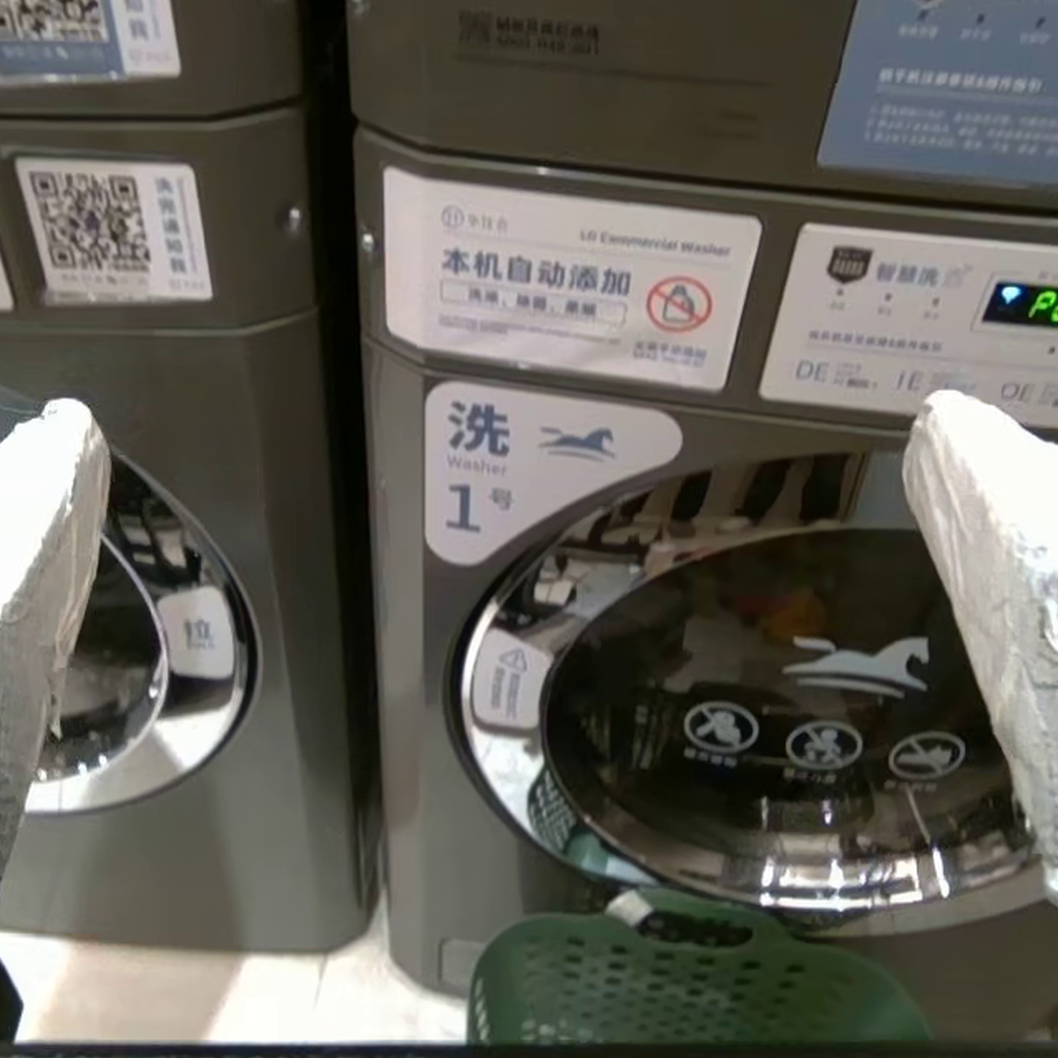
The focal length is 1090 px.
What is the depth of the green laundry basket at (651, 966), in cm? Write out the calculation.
Real size: about 34.1 cm
Edge pixels: (477, 966), (879, 966)
Size in the image = 879 - 477 = 402 px
Depth = focal length * real size / size in the image = 1090 * 34.1 / 402 = 92.5 cm
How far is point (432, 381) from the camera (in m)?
0.634
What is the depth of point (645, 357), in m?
0.588
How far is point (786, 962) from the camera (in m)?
0.932
